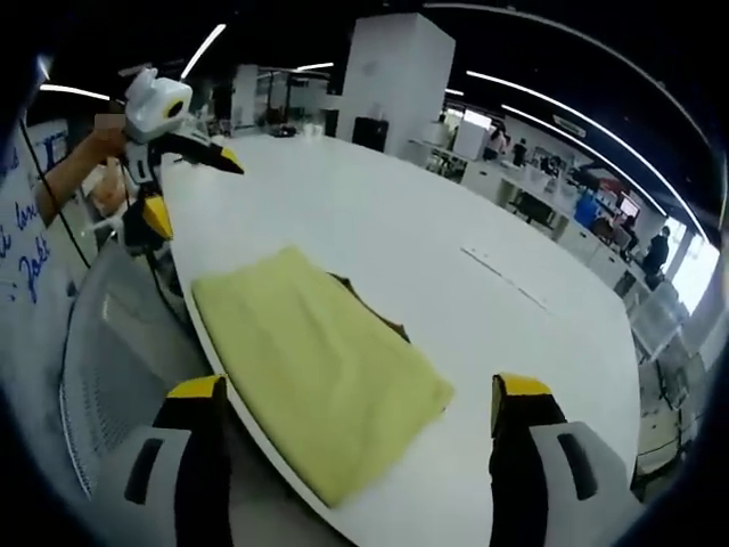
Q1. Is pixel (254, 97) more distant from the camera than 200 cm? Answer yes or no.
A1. yes

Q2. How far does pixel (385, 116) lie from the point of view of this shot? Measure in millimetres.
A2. Pixel (385, 116) appears at a camera distance of 2474 mm.

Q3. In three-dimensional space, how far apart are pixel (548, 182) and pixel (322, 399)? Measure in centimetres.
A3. As the crow flies, pixel (548, 182) to pixel (322, 399) is 255 cm.

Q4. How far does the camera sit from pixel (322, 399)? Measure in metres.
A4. Looking through the camera, pixel (322, 399) is about 0.24 m away.

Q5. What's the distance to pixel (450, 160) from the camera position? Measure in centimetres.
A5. The camera sees pixel (450, 160) at a depth of 332 cm.

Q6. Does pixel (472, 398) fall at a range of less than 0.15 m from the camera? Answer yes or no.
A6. no

